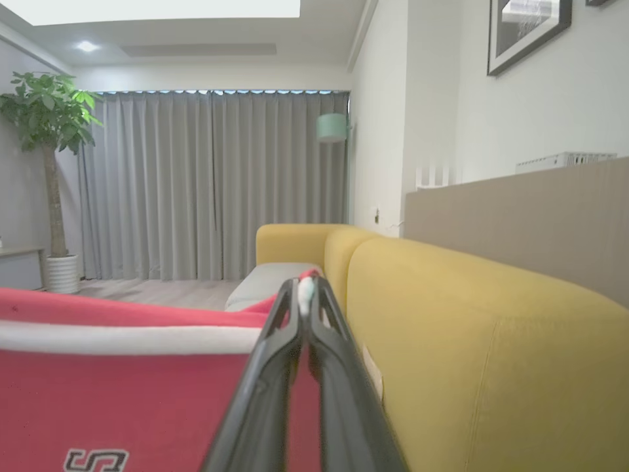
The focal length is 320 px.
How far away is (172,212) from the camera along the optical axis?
3.54m

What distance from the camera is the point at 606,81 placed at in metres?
0.87

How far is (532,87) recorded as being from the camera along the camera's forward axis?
1.16 metres

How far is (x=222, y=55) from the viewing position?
333.2 cm

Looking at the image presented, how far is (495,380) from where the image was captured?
432mm

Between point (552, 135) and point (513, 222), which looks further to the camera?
point (552, 135)

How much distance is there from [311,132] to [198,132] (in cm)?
122.4

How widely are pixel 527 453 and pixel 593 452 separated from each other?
9.7 cm

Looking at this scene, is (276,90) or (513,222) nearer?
(513,222)

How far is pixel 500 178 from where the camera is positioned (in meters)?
0.91

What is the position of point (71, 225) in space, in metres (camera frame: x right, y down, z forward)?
(-2.592, -0.113, 3.335)

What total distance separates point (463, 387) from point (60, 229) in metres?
3.53

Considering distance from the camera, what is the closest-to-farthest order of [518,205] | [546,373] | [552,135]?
[546,373]
[518,205]
[552,135]

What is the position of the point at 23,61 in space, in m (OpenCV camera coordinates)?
(-2.548, -1.538, 2.746)

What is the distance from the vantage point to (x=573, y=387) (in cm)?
42.0

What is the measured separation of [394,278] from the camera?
86.1cm

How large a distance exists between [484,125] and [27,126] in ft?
10.83

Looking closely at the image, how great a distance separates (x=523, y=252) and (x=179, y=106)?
363.8 centimetres

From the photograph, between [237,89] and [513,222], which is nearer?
[513,222]

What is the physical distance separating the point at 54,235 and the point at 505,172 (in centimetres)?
347.4

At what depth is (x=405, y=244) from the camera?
45.47 inches

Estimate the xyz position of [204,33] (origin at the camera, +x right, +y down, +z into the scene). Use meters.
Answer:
(-0.989, -1.806, 2.968)

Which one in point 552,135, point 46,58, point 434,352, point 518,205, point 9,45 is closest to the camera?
point 434,352
